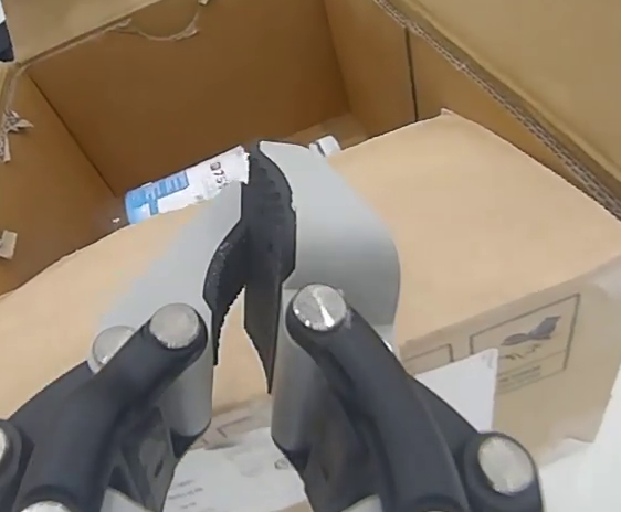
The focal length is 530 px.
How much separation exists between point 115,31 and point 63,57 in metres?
0.04

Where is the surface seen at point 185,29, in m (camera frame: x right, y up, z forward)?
(-0.093, 0.161, 0.357)

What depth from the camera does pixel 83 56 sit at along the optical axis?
35.1 cm

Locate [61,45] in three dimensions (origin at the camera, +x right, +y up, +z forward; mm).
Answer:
(-179, 147, 344)

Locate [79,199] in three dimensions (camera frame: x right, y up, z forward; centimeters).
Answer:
(-17.6, 4.0, 37.7)

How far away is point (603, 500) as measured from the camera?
0.850 ft

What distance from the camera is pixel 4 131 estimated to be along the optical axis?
294 mm

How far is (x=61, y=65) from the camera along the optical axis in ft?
1.15

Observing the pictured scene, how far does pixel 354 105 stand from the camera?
1.392ft

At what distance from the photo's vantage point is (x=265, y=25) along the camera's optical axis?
14.62 inches

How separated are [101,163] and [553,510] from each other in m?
0.38

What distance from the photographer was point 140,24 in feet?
1.14

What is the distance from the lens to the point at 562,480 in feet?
0.88

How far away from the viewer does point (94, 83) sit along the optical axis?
1.208 feet
